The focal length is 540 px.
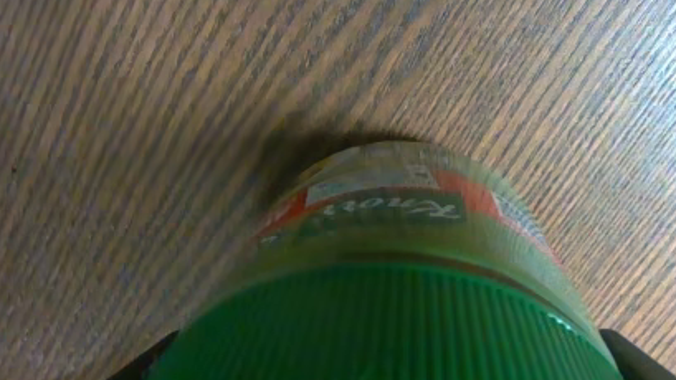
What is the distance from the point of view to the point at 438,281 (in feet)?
0.203

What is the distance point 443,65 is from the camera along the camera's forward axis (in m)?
0.113

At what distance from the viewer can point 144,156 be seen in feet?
0.423

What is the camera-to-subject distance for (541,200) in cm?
11.9

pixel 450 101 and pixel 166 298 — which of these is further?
pixel 166 298

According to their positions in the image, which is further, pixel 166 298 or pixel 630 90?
pixel 166 298

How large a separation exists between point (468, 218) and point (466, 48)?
0.158 ft

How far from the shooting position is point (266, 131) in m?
0.123

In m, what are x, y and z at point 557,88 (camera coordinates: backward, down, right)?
(-0.111, -0.022, 0.048)

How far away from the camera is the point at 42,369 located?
0.502 ft

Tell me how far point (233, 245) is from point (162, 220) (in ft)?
0.058

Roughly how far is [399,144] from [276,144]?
29 millimetres

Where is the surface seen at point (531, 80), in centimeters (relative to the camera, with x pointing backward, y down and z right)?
(-11.1, -2.4, 4.2)

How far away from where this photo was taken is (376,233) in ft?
0.233

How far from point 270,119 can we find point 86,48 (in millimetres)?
43

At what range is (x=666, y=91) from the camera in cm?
10.7

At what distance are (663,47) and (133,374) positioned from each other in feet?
0.376

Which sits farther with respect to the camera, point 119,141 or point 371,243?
point 119,141

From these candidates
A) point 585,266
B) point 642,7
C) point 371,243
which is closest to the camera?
point 371,243

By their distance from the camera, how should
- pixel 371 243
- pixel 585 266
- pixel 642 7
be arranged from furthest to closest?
pixel 585 266, pixel 642 7, pixel 371 243

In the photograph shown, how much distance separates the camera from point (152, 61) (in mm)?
122

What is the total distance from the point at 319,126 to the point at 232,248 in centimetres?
3.8

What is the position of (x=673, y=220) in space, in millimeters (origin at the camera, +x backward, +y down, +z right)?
(-116, 7, 78)
